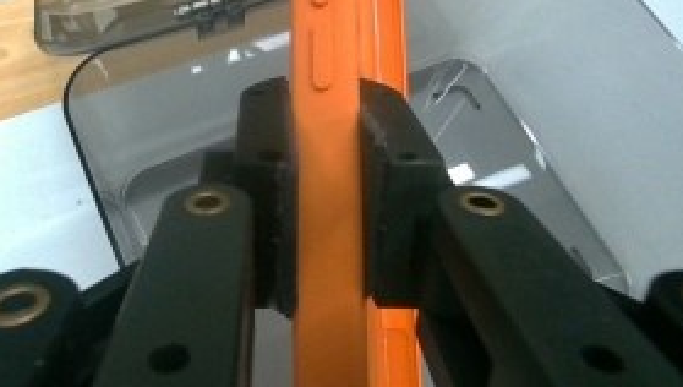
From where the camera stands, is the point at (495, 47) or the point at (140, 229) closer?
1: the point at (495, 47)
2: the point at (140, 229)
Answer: 2
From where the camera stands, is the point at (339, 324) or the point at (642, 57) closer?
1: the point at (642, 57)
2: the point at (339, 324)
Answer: 2
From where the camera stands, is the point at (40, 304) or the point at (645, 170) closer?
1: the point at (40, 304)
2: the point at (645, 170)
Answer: 1
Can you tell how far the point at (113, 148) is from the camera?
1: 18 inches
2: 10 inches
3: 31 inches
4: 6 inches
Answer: 2
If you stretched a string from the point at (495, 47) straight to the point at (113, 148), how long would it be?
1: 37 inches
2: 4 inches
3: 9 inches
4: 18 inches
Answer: 3
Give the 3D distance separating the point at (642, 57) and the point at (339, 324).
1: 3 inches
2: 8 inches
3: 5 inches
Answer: 2
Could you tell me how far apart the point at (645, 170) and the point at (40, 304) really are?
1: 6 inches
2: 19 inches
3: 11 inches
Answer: 3
